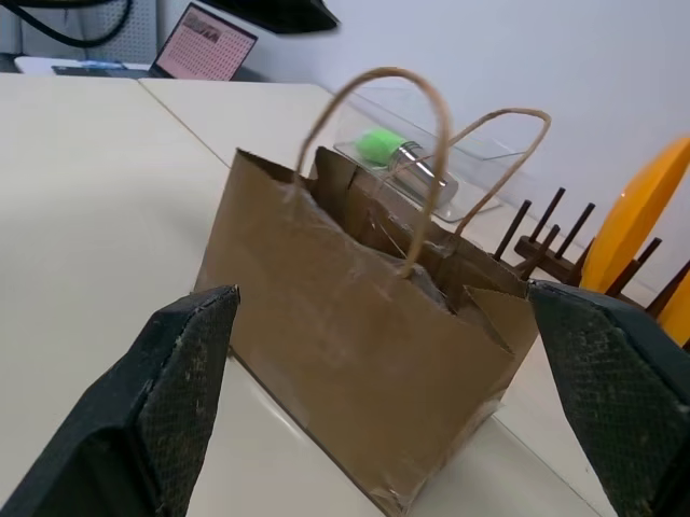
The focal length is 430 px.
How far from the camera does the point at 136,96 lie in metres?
0.61

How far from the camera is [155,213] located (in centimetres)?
39.1

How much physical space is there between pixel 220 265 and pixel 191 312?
20.7 centimetres

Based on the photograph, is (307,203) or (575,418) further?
(307,203)

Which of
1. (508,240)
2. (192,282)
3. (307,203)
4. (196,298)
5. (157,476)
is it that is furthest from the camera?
(508,240)

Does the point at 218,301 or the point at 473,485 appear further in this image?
the point at 473,485

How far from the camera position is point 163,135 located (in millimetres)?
530

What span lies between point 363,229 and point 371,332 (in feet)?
0.31

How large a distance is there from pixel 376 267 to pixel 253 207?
8.6cm

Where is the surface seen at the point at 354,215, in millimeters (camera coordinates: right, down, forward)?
(10, -29, 296)

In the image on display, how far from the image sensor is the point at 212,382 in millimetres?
84

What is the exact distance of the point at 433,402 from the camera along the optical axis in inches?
8.11

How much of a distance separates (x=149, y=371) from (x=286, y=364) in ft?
0.66

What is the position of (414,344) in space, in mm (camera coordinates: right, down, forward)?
(36, 42, 206)

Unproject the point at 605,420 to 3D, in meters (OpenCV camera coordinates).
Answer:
(0.047, 0.029, 0.073)

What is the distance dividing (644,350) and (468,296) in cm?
15.2

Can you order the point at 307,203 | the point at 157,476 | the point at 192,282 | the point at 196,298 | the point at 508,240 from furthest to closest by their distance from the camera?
the point at 508,240
the point at 192,282
the point at 307,203
the point at 196,298
the point at 157,476

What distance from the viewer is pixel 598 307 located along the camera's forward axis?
77mm

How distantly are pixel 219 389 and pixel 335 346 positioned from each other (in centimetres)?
14.8

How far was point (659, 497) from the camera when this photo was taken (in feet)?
0.21

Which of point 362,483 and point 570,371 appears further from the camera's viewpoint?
point 362,483

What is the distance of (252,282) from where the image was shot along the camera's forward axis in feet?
0.86

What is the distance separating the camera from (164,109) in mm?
595
